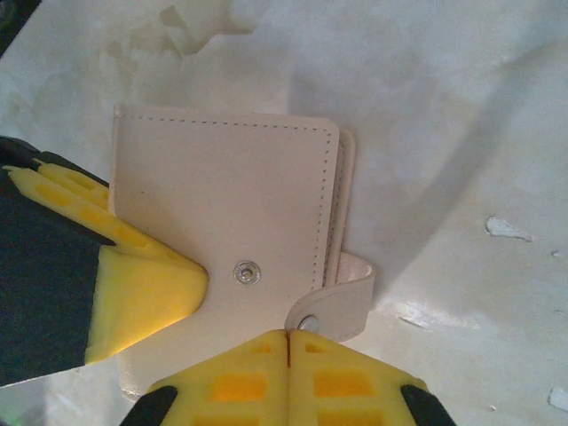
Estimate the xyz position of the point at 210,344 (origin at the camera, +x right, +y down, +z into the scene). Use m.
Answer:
(-0.027, 0.046, 0.126)

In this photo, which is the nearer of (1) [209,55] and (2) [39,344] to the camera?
(2) [39,344]

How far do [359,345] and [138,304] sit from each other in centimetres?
8.0

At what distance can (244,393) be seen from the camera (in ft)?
0.23

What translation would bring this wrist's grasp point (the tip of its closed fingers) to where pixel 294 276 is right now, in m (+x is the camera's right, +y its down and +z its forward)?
(0.003, -0.015, 0.026)

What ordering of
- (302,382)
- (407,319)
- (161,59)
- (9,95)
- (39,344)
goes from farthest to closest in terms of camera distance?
(9,95)
(161,59)
(407,319)
(39,344)
(302,382)

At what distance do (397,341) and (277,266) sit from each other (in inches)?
2.00

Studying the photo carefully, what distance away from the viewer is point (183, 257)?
0.375ft

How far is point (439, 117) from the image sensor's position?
0.336ft

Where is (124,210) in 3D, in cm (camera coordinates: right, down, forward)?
(-5.1, -0.2, 11.1)

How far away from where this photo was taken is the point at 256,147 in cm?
10.8

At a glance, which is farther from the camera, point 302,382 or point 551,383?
point 551,383

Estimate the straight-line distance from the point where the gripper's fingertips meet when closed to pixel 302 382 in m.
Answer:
0.03

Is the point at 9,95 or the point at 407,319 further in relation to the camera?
the point at 9,95

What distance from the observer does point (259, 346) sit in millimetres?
81

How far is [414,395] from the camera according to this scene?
0.06 meters

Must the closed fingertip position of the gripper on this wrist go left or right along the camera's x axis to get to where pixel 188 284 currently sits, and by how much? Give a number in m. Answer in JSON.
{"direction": "left", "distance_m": 0.032}

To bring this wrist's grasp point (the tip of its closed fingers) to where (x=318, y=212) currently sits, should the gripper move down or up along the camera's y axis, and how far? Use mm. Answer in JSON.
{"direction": "up", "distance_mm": 37}

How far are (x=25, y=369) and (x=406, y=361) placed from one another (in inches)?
4.63

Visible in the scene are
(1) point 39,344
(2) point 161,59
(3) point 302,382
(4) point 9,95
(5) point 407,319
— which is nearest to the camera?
(3) point 302,382

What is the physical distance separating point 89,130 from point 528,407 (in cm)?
21.6

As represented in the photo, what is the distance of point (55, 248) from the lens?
8.8 cm

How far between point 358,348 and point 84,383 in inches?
8.08

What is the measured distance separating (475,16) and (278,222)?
8.0cm

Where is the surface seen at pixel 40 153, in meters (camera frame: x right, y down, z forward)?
(-0.087, -0.023, 0.124)

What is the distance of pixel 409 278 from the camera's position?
11.7 centimetres

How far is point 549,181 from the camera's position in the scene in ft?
0.31
